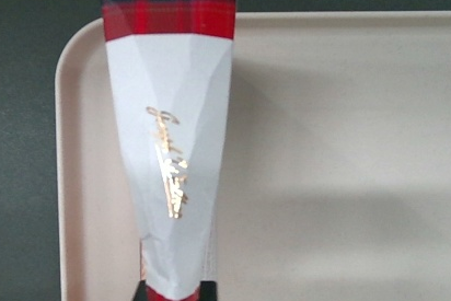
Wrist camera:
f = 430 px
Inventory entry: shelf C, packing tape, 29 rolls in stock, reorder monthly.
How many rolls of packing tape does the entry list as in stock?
29 rolls
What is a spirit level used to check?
It is used to check whether a surface is perfectly horizontal or vertical.
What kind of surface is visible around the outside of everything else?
A dark, plain surface
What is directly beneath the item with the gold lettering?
A pale beige tray
Should the hand be moved left or right to match up with the cream-white tray located at (377, 181)?
Right
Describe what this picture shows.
A white and red wrapped item with shiny gold script lettering is seen from above over a pale tray on a dark surface.
